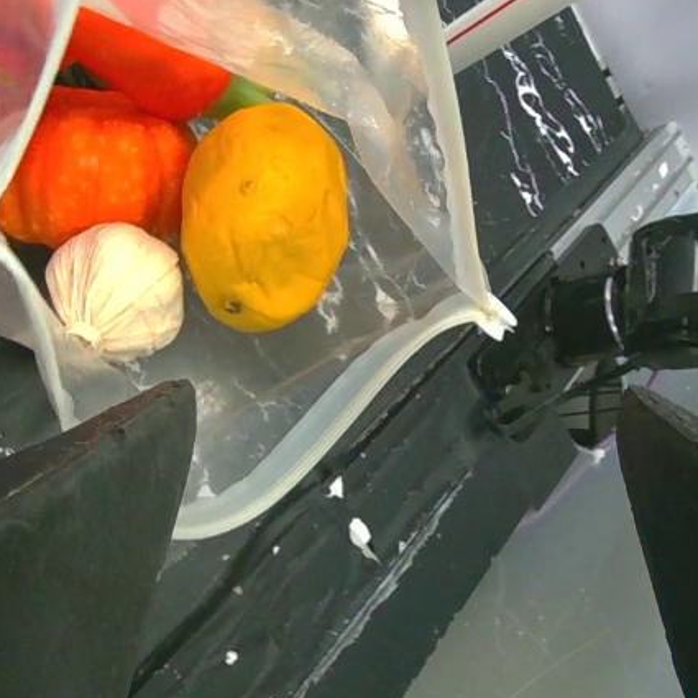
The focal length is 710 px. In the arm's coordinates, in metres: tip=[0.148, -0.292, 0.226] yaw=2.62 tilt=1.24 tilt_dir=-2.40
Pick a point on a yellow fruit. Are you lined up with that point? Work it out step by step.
Yellow fruit: at (265, 224)
Spot straight below the gripper: (77, 448)
Gap right in the picture ≈ 0.011 m
Gap up in the picture ≈ 0.067 m
Picture right, in the arm's axes = (cos(yaw), sin(yaw)) = (cos(2.62), sin(2.62)) = (-0.867, 0.498)
Picture up, in the arm's axes = (-sin(yaw), cos(yaw)) = (-0.498, -0.867)
Move = gap right * picture right + gap up * picture up = 0.011 * (-0.867, 0.498) + 0.067 * (-0.498, -0.867) = (-0.043, -0.053) m
Goal = tip + move = (0.148, -0.292) + (-0.043, -0.053) = (0.105, -0.345) m
Length of the move = sqrt((-0.043)^2 + (-0.053)^2) = 0.068 m
Lined up (within 0.02 m)? 0.068 >= 0.02, so no
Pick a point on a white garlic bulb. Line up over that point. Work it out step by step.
White garlic bulb: at (115, 281)
Spot straight below the gripper: (77, 448)
Gap right in the picture ≈ -0.025 m, ignoring height (the point only appears right of the landing spot because of the viewpoint)
Gap up in the picture ≈ 0.047 m
Picture right, in the arm's axes = (cos(yaw), sin(yaw)) = (cos(2.62), sin(2.62)) = (-0.867, 0.498)
Picture up, in the arm's axes = (-sin(yaw), cos(yaw)) = (-0.498, -0.867)
Move = gap right * picture right + gap up * picture up = -0.025 * (-0.867, 0.498) + 0.047 * (-0.498, -0.867) = (-0.002, -0.053) m
Goal = tip + move = (0.148, -0.292) + (-0.002, -0.053) = (0.146, -0.345) m
Length of the move = sqrt((-0.002)^2 + (-0.053)^2) = 0.053 m
Lined up before moving (within 0.02 m)? 0.053 >= 0.02, so no
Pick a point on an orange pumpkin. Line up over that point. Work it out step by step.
Orange pumpkin: at (101, 174)
Spot straight below the gripper: (77, 448)
Gap right in the picture ≈ -0.028 m, ignoring height (the point only appears right of the landing spot because of the viewpoint)
Gap up in the picture ≈ 0.087 m
Picture right, in the arm's axes = (cos(yaw), sin(yaw)) = (cos(2.62), sin(2.62)) = (-0.867, 0.498)
Picture up, in the arm's axes = (-sin(yaw), cos(yaw)) = (-0.498, -0.867)
Move = gap right * picture right + gap up * picture up = -0.028 * (-0.867, 0.498) + 0.087 * (-0.498, -0.867) = (-0.019, -0.089) m
Goal = tip + move = (0.148, -0.292) + (-0.019, -0.089) = (0.129, -0.381) m
Length of the move = sqrt((-0.019)^2 + (-0.089)^2) = 0.091 m
Lined up before moving (within 0.02 m)? 0.091 >= 0.02, so no
